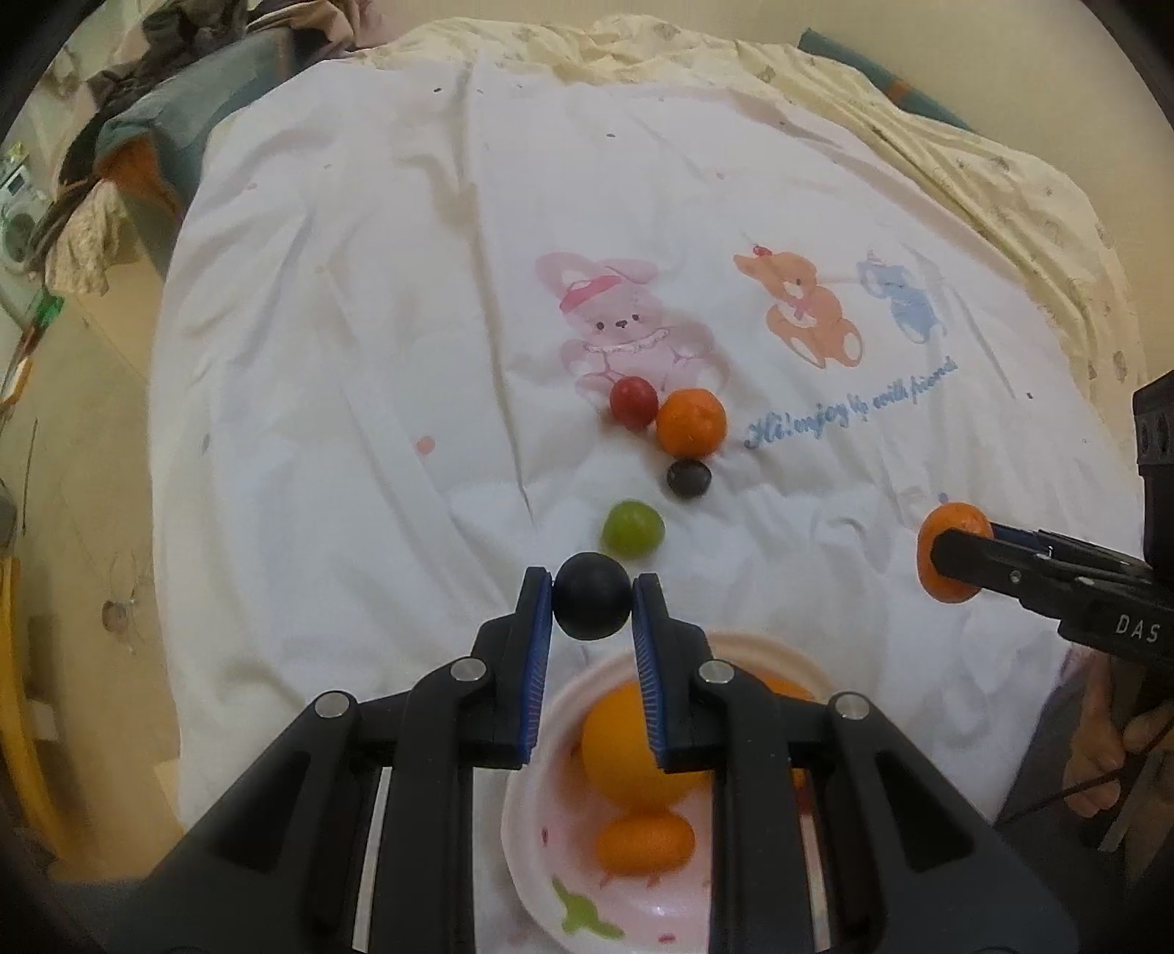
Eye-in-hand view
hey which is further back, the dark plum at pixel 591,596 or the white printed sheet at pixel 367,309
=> white printed sheet
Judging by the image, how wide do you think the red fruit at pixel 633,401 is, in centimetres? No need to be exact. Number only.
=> 3
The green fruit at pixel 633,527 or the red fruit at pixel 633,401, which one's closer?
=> green fruit
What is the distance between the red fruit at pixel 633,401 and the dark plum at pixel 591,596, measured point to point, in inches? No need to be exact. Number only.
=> 7
